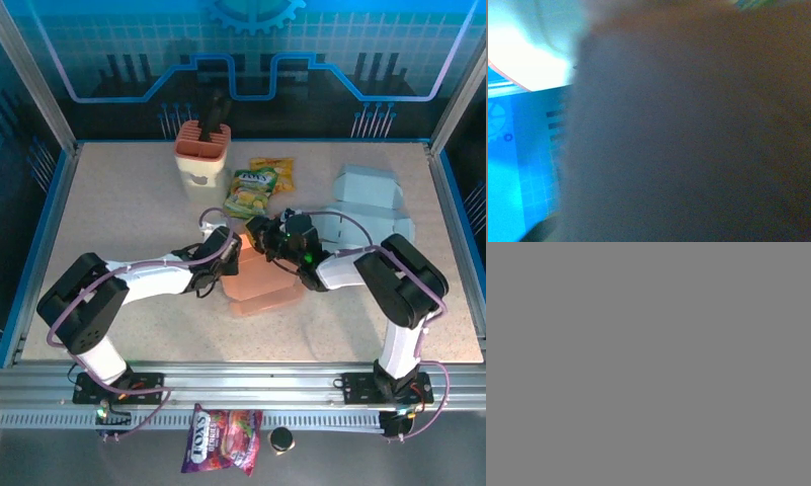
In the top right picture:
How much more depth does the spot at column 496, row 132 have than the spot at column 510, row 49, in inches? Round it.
approx. 19 in
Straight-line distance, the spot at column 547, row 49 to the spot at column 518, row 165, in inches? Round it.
approx. 23 in
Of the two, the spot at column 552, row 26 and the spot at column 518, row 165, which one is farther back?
the spot at column 518, row 165
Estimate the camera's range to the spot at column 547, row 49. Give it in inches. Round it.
approx. 7 in
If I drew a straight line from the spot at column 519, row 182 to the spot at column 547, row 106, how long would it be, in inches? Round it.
approx. 10 in
